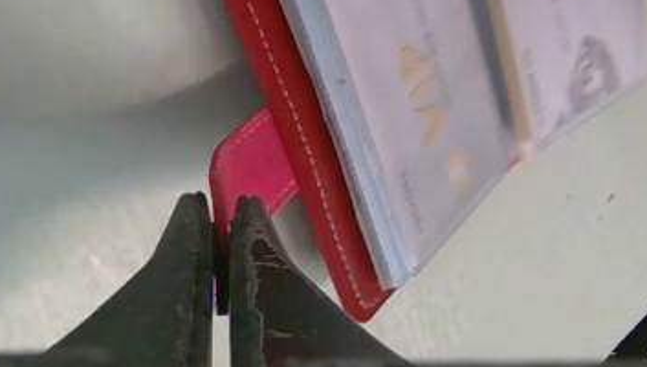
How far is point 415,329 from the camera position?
24.0 cm

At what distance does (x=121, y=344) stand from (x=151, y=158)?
0.101 meters

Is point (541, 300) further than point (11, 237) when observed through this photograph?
Yes

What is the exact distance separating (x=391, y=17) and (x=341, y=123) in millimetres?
31

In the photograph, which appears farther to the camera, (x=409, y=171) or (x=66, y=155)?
(x=409, y=171)

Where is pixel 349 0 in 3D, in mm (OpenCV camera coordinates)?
(6, -43, 184)

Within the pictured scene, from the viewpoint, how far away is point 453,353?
0.828 feet

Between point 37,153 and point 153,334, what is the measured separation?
90 millimetres

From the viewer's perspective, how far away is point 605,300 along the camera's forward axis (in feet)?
0.989

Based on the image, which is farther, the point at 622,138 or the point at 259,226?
the point at 622,138

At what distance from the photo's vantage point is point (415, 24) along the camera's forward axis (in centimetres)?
20.0

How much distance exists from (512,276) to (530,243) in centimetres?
1.3

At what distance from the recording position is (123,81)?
0.170 m

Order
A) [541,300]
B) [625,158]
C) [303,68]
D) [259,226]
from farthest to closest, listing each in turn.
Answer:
[625,158] > [541,300] > [303,68] > [259,226]

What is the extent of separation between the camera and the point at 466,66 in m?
0.217

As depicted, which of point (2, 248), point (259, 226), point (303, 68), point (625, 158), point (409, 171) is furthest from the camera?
point (625, 158)

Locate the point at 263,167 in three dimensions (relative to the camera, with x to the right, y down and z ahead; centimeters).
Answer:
(-1.4, -0.4, 17.6)

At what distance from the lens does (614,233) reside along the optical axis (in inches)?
11.78

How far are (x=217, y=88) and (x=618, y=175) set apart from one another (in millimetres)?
172

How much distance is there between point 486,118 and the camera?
0.739ft

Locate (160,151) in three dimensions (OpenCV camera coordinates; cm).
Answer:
(-3.8, -0.7, 17.8)

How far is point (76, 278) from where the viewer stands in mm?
170
